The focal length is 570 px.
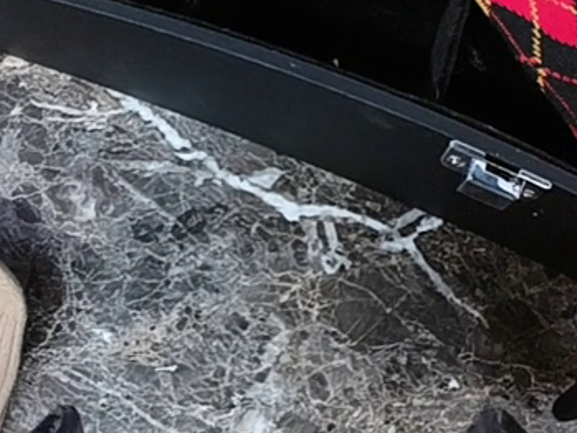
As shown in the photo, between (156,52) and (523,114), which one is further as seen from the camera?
(523,114)

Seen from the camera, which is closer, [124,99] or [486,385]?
[486,385]

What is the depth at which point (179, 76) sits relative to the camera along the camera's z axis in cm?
19.1

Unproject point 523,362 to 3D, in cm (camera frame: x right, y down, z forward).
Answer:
(9.3, 5.7, 20.6)

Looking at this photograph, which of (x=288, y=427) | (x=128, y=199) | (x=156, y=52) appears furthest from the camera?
(x=128, y=199)

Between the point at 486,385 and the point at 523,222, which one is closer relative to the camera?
the point at 523,222

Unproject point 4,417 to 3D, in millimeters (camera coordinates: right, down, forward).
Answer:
(-119, 83, 207)

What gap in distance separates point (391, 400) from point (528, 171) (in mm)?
105

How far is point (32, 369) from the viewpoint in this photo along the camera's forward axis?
0.693 ft

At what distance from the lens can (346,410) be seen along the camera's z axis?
8.05 inches

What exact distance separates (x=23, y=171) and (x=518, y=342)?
8.67 inches

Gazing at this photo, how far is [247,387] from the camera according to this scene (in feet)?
0.68

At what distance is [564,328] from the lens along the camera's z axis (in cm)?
20.8

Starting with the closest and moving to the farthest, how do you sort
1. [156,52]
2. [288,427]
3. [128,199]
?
[156,52] → [288,427] → [128,199]

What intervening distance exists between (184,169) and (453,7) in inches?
4.86

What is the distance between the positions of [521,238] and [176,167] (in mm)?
138

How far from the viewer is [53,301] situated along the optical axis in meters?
0.22

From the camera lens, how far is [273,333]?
0.21m

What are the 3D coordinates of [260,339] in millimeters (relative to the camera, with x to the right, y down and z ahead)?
(-11, 47, 212)

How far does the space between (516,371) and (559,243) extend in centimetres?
5.6

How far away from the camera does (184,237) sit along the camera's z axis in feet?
0.73

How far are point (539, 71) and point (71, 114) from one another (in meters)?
0.19

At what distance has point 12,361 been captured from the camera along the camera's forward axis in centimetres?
20.8
